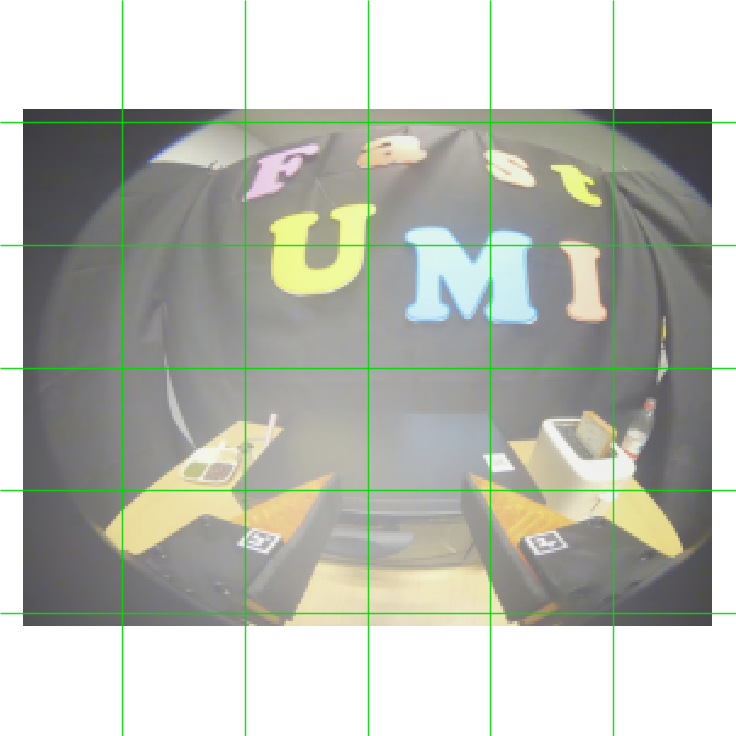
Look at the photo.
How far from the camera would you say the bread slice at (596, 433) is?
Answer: Its depth is about 263 mm.
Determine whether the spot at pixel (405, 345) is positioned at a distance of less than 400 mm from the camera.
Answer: No.
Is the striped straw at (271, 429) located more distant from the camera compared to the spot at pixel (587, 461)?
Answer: Yes.
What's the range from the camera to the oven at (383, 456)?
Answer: Close to 273 mm.
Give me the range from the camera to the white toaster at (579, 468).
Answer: The depth is 217 mm.
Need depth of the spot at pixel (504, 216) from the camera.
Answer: Somewhere near 484 mm.
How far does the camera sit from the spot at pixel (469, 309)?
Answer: Its depth is about 575 mm.
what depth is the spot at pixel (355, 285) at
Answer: Its depth is about 616 mm.
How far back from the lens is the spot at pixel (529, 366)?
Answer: 577 mm.
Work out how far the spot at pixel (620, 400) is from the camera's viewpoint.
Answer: It's about 513 mm away.
